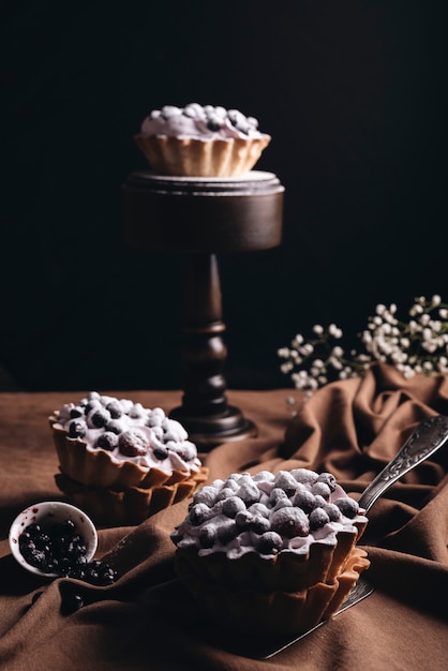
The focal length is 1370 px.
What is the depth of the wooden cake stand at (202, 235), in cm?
103.4
